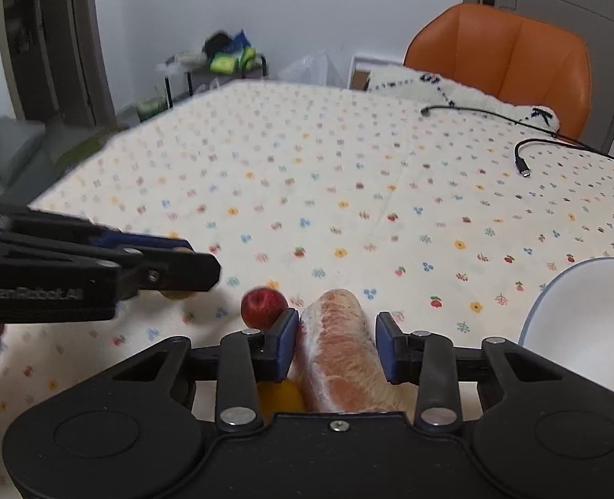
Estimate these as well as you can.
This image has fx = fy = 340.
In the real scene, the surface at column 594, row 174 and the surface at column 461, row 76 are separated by 54.8 cm, point to point.
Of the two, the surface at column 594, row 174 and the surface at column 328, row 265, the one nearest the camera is the surface at column 328, row 265.
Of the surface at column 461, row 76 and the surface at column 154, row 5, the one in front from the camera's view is the surface at column 461, row 76.
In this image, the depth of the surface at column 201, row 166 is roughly 30.2 cm.
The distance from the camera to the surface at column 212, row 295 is 19.4 cm.
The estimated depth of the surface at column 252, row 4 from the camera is 150.8 cm.
